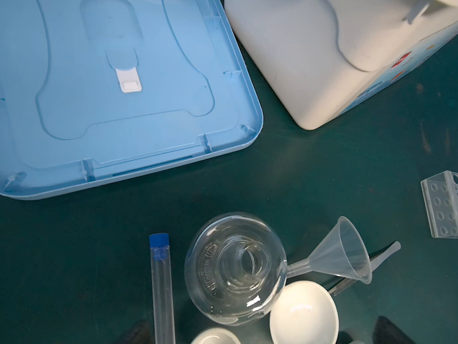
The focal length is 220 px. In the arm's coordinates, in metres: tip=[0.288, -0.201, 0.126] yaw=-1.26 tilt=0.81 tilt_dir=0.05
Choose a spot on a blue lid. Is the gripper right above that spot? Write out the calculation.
Blue lid: pixel (103, 86)
Where the gripper would land: (234, 304)
Error right in the image ≈ -0.126 m
Error up in the image ≈ 0.178 m
Image right, in the arm's axes = (cos(yaw), sin(yaw)) = (cos(-1.26), sin(-1.26)) = (0.306, -0.952)
Image up, in the arm's axes = (-sin(yaw), cos(yaw)) = (0.952, 0.306)
Move = error right × image right + error up × image up = -0.126 × (0.306, -0.952) + 0.178 × (0.952, 0.306) = (0.131, 0.174) m
New position = tip + move = (0.288, -0.201) + (0.131, 0.174) = (0.419, -0.027) m
Distance to move = √(0.131² + 0.174²) = 0.218 m
Lined up (within 0.02 m)? 0.218 ≥ 0.02, so no
